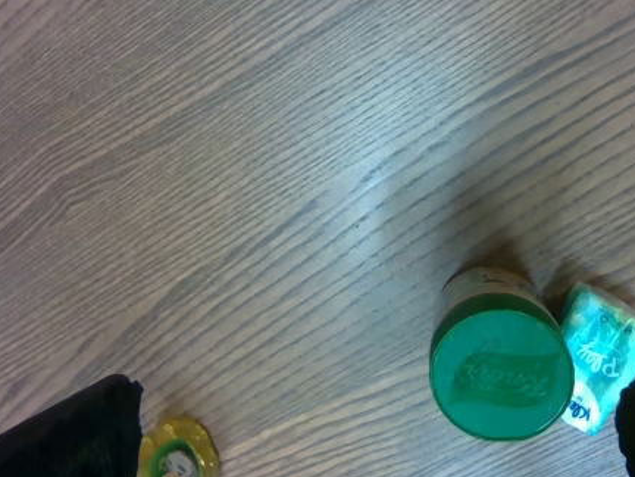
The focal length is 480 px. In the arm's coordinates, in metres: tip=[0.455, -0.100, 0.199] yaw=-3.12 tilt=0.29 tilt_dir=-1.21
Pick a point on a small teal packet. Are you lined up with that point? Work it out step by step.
Small teal packet: pixel (612, 339)
Going straight down, the gripper lands at: (424, 233)
Gap right in the image: about 0.106 m
Gap up in the image: about -0.053 m
Image right, in the arm's axes = (cos(yaw), sin(yaw)) = (cos(-3.12), sin(-3.12)) = (-1.000, -0.022)
Image up, in the arm's axes = (-sin(yaw), cos(yaw)) = (0.022, -1.000)
Move = gap right * image right + gap up * image up = 0.106 * (-1.000, -0.022) + (-0.053) * (0.022, -1.000) = (-0.107, 0.051) m
Goal = tip + move = (0.455, -0.100) + (-0.107, 0.051) = (0.348, -0.049) m
Distance to move = sqrt((-0.107)^2 + 0.051^2) = 0.119 m
Lined up (within 0.02 m)? 0.119 >= 0.02, so no
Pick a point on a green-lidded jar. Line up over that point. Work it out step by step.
Green-lidded jar: pixel (501, 359)
Going straight down, the gripper lands at: (424, 233)
Gap right in the image: about 0.038 m
Gap up in the image: about -0.043 m
Image right, in the arm's axes = (cos(yaw), sin(yaw)) = (cos(-3.12), sin(-3.12)) = (-1.000, -0.022)
Image up, in the arm's axes = (-sin(yaw), cos(yaw)) = (0.022, -1.000)
Move = gap right * image right + gap up * image up = 0.038 * (-1.000, -0.022) + (-0.043) * (0.022, -1.000) = (-0.039, 0.042) m
Goal = tip + move = (0.455, -0.100) + (-0.039, 0.042) = (0.416, -0.058) m
Distance to move = sqrt((-0.039)^2 + 0.042^2) = 0.057 m
Lined up to begin with (within 0.02 m)? 0.057 >= 0.02, so no
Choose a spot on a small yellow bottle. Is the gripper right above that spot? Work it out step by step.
Small yellow bottle: pixel (178, 467)
Going straight down, the gripper lands at: (424, 233)
Gap right in the image: about -0.157 m
Gap up in the image: about -0.155 m
Image right, in the arm's axes = (cos(yaw), sin(yaw)) = (cos(-3.12), sin(-3.12)) = (-1.000, -0.022)
Image up, in the arm's axes = (-sin(yaw), cos(yaw)) = (0.022, -1.000)
Move = gap right * image right + gap up * image up = -0.157 * (-1.000, -0.022) + (-0.155) * (0.022, -1.000) = (0.154, 0.158) m
Goal = tip + move = (0.455, -0.100) + (0.154, 0.158) = (0.609, 0.058) m
Distance to move = sqrt(0.154^2 + 0.158^2) = 0.221 m
Lined up (within 0.02 m)? 0.221 >= 0.02, so no
